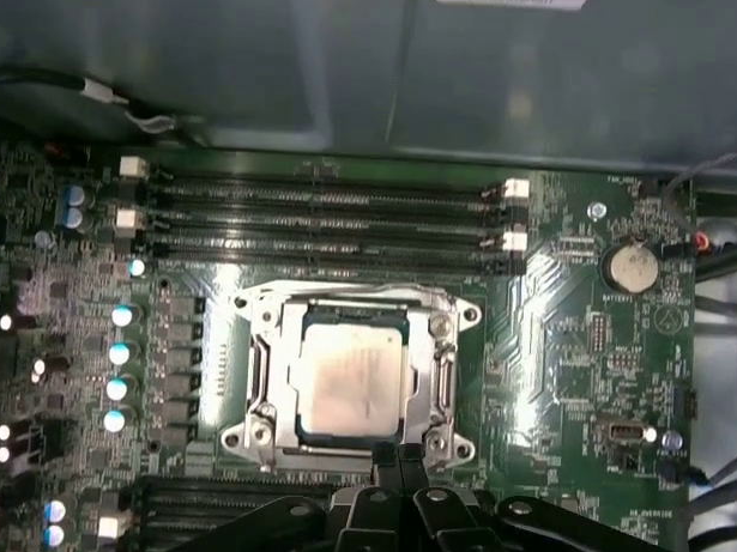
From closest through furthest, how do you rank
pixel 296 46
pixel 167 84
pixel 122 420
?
1. pixel 296 46
2. pixel 167 84
3. pixel 122 420

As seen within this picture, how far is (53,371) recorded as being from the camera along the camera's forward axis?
0.19 meters

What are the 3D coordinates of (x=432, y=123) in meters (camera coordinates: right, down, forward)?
(0.022, -0.053, 0.166)

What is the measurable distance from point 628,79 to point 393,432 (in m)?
0.14

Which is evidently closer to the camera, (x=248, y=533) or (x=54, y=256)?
(x=248, y=533)

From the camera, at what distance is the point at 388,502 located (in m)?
0.11

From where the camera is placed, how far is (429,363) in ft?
0.62

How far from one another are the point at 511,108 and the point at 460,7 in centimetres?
5.5

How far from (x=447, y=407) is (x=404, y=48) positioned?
0.430 ft

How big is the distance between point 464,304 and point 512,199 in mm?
46

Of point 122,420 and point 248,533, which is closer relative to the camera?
point 248,533

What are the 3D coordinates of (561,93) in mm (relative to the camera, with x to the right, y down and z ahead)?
(56, -53, 137)

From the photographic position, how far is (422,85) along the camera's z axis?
0.14 meters

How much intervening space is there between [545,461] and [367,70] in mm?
165

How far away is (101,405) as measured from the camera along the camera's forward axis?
0.19 meters

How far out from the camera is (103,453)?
188 mm

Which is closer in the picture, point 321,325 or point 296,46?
point 296,46

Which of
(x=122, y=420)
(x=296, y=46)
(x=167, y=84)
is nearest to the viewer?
(x=296, y=46)

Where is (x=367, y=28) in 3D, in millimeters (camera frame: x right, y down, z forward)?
(0, -57, 110)

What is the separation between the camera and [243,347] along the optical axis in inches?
7.57

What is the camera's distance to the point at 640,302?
0.20 metres

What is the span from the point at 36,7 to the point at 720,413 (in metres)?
0.29

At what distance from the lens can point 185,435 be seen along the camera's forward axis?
0.602ft
